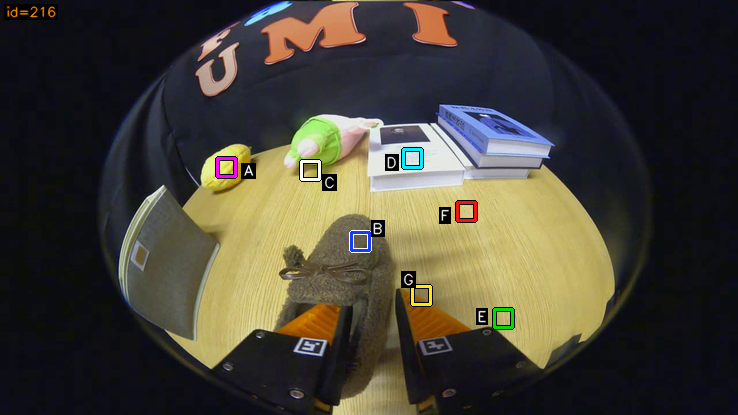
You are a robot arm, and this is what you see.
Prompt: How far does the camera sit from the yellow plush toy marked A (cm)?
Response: 37.7 cm

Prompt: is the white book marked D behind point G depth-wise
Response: yes

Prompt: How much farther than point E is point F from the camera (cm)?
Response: 11.9 cm

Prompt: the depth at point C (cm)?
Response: 41.2 cm

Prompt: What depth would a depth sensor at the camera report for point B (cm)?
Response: 18.0 cm

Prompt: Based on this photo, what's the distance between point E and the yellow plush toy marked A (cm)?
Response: 65.6 cm

